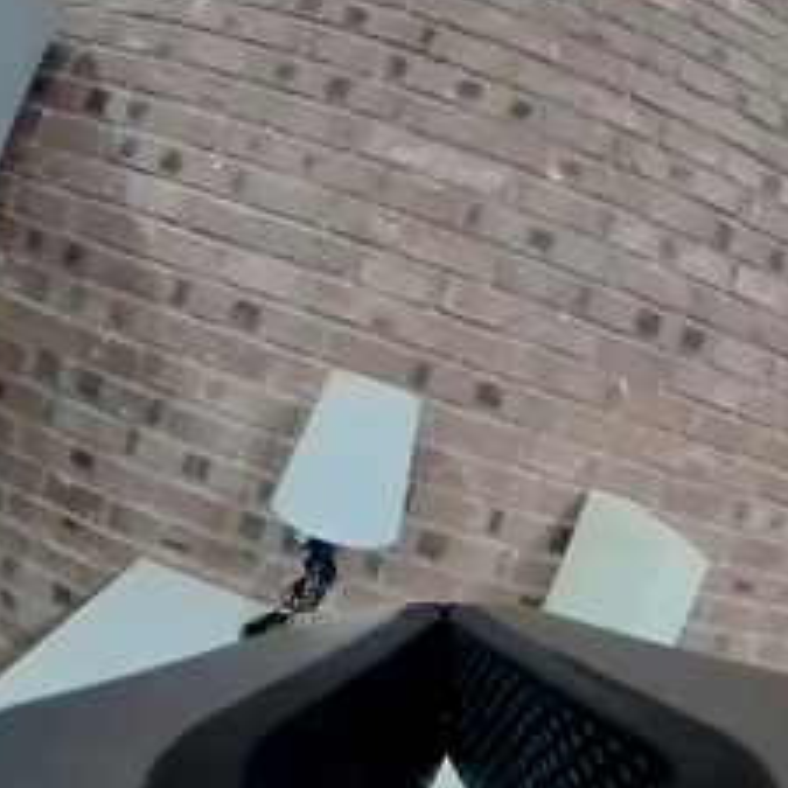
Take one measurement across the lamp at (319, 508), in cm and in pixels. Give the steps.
Physical span ≈ 14.6 cm
Edge pixels: (273, 498), (396, 527)
Span in the image = sqrt((396 - 273)^2 + (527 - 498)^2) = 126 px
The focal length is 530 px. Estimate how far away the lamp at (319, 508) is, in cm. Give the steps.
Depth = focal length * physical span / span in the image = 530 * 14.6 / 126 = 61.4 cm
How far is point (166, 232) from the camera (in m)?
0.706
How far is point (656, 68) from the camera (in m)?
0.773
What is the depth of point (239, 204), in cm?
71.6
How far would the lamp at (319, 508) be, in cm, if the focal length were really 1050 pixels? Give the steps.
Depth = focal length * physical span / span in the image = 1050 * 14.6 / 126 = 121.7 cm
